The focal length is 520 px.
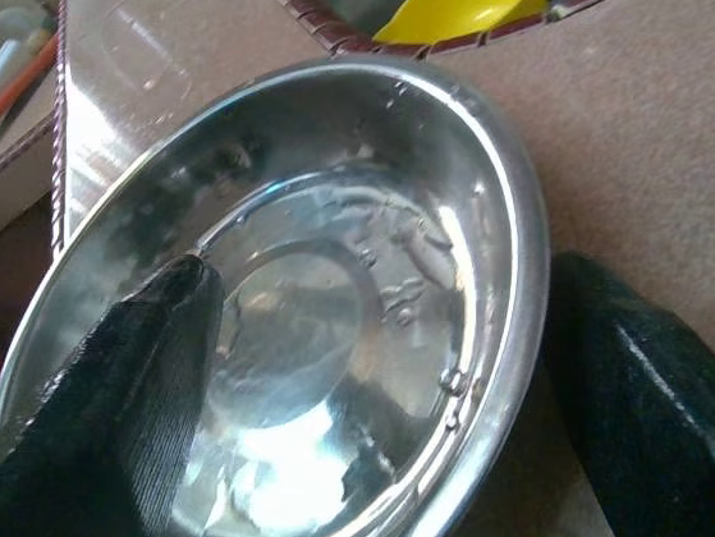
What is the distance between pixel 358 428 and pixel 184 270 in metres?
0.054

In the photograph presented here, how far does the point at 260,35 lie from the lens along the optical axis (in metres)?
0.234

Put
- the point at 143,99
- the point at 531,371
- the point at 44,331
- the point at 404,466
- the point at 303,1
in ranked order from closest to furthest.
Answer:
the point at 531,371 → the point at 404,466 → the point at 44,331 → the point at 303,1 → the point at 143,99

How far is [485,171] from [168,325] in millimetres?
64

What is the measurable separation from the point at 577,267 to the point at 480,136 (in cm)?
3.1

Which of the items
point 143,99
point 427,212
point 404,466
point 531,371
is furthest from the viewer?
point 143,99

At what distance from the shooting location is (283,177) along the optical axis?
0.520ft

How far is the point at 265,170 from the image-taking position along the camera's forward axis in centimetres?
15.9

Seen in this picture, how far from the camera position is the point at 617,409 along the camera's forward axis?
0.073 metres

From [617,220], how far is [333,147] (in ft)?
0.250

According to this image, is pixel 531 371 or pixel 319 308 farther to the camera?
pixel 319 308

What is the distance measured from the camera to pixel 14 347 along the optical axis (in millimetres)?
148

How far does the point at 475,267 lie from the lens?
0.112 metres

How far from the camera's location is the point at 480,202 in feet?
0.344

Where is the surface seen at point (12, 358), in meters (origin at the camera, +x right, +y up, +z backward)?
(-0.100, -0.026, -0.146)

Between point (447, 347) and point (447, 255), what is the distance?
0.022 meters

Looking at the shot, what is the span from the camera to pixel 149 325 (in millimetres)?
71

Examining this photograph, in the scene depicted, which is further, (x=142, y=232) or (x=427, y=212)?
(x=142, y=232)

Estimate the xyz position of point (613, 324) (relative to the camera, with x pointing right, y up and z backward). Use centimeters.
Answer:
(3.6, -0.8, -7.4)

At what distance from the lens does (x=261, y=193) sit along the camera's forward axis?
0.163 meters

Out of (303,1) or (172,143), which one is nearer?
(172,143)

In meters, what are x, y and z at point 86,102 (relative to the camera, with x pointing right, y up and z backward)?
(-0.170, 0.104, -0.314)
